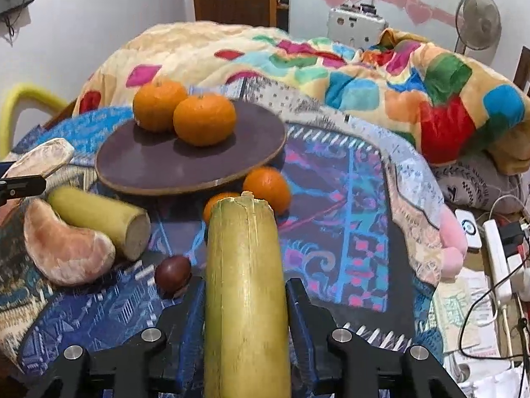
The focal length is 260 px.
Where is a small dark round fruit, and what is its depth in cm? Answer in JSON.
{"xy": [174, 273], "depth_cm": 15.2}
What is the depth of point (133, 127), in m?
0.282
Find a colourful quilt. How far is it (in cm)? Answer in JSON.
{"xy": [453, 107], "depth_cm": 37.9}
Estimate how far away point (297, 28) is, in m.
1.548
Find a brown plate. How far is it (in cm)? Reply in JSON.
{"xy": [136, 161], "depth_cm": 24.5}
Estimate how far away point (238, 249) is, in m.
0.111
